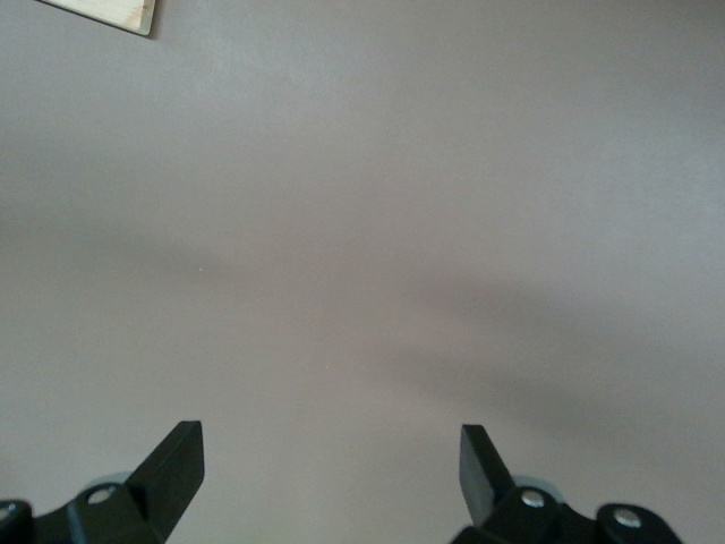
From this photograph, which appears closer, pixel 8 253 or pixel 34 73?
pixel 34 73

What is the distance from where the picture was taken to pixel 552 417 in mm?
475

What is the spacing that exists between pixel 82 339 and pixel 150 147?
0.770ft

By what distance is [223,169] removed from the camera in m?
0.435

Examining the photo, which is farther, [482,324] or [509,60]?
[482,324]

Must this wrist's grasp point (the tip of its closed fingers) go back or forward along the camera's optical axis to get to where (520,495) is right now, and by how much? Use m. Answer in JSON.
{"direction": "back", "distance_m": 0.059}

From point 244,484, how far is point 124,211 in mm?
344

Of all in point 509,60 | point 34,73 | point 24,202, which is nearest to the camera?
point 509,60

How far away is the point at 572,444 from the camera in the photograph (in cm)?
48.1

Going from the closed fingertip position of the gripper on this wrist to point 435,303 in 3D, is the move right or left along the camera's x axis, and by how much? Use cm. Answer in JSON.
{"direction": "right", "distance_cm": 8.3}

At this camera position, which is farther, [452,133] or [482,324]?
[482,324]

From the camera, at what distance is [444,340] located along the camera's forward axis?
0.462 m

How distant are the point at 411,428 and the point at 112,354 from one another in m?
0.350

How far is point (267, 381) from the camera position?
0.489 m

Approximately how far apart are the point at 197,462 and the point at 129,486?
0.107 ft

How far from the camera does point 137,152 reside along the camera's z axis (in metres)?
0.437

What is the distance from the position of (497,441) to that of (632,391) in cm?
15.1

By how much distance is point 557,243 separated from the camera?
42.9 cm

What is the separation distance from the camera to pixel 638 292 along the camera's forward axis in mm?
435

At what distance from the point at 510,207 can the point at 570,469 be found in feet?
1.000

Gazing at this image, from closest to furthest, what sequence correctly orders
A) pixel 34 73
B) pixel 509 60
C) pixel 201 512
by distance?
1. pixel 509 60
2. pixel 34 73
3. pixel 201 512

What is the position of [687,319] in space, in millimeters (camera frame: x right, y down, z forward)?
(324, 46, 437)

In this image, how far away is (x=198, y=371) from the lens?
49.3 cm

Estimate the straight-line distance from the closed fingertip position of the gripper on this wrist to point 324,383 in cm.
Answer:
32.8

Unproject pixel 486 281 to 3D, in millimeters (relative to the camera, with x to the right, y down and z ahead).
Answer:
(122, 8, 443)

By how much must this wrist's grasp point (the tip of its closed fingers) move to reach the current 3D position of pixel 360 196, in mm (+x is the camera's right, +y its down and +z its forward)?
(6, -136, 268)

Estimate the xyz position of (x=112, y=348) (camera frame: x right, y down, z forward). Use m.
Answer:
(-0.287, 0.085, 0.494)
